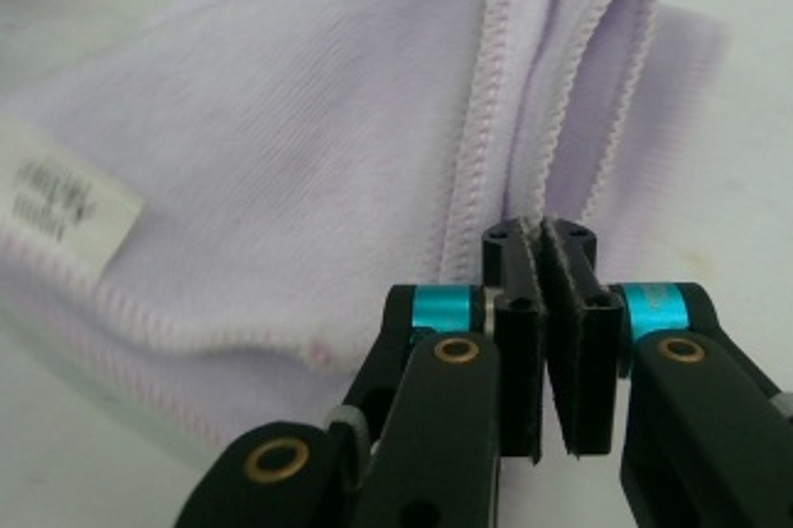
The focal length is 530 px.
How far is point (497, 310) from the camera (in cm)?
8.2
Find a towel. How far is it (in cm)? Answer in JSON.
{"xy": [263, 160], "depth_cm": 17.2}
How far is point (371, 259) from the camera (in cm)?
15.7
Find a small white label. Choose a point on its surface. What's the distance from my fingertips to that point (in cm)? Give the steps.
Where the fingertips would meet: pixel (519, 286), depth ≈ 11.2 cm
Small white label: pixel (52, 197), depth ≈ 17.0 cm
Forward = object depth - fingertip depth = 17.0 - 11.2 = 5.8 cm
Right of the fingertips ≈ -14.5 cm
Down from the fingertips ≈ -2.4 cm
Distance = √(forward² + right² + down²) = √(5.8² + (-14.5)² + (-2.4)²) = 15.8 cm
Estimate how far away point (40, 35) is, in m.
0.240
